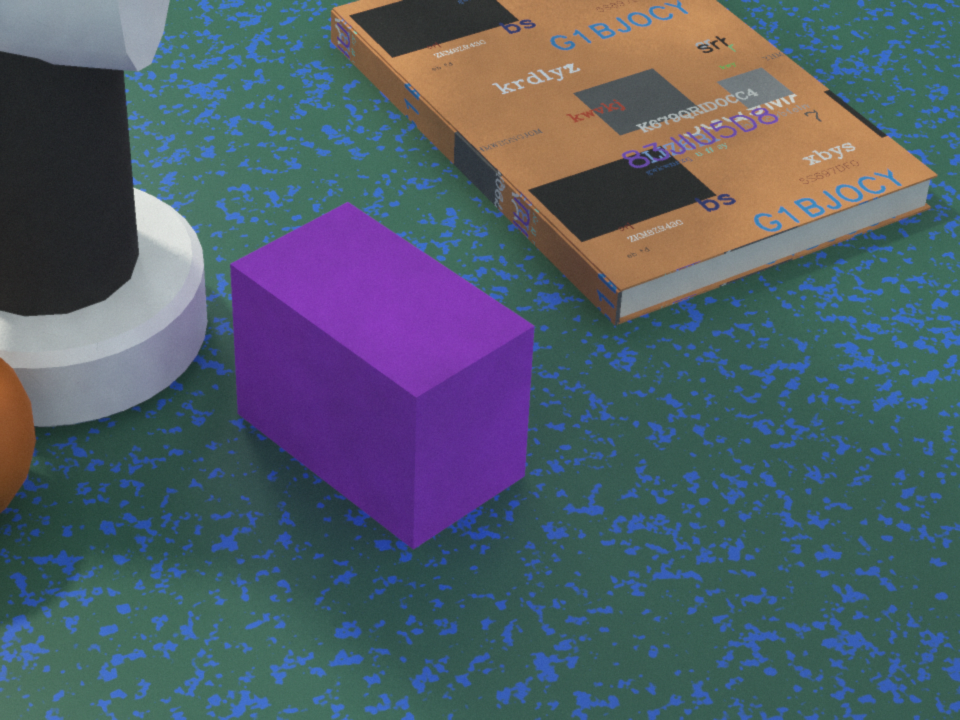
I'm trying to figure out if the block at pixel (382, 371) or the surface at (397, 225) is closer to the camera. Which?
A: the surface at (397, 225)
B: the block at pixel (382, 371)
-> B
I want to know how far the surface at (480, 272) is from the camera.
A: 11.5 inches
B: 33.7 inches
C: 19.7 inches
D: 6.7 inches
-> B
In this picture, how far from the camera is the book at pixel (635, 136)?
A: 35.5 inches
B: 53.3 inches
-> A
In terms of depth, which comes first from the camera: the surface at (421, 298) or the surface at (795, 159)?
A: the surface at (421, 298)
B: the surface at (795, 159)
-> A
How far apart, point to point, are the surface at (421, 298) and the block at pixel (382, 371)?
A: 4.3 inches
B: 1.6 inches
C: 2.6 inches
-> B
